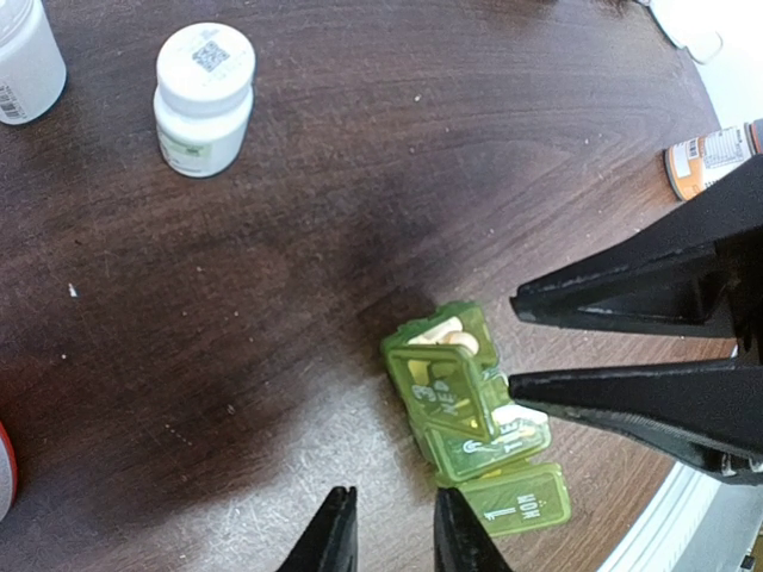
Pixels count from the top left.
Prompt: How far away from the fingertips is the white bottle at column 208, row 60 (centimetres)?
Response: 12.2 centimeters

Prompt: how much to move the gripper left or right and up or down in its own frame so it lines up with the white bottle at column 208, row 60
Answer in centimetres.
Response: left 4.7 centimeters / up 10.7 centimeters

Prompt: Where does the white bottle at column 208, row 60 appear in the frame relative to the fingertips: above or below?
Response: above

